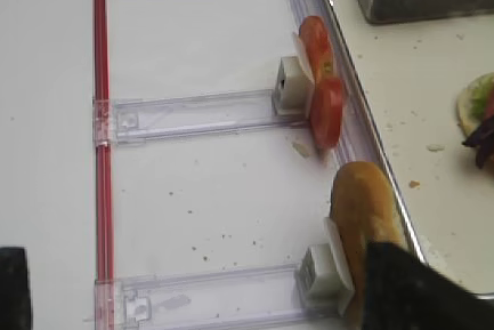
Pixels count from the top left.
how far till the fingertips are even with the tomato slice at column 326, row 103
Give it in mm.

Approximately 234 mm.

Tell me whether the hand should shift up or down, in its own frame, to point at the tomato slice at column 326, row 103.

Down.

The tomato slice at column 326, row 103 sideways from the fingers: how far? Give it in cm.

Right 8.5 cm.

